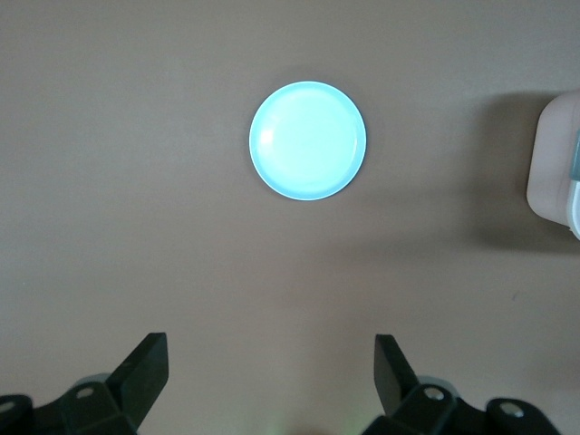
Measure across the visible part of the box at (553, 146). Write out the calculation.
Physical span ≈ 18.0 cm
Edges: (553, 100), (553, 221)
Span in the image = 221 − 100 = 121 px
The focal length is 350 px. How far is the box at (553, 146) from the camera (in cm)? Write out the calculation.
Depth = focal length × physical span ÷ span in the image = 350 × 18.0 ÷ 121 = 52.1 cm
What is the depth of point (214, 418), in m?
0.676
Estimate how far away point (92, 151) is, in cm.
59.5
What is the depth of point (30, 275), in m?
0.639
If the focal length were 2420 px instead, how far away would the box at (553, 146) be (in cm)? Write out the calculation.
Depth = focal length × physical span ÷ span in the image = 2420 × 18.0 ÷ 121 = 360.0 cm
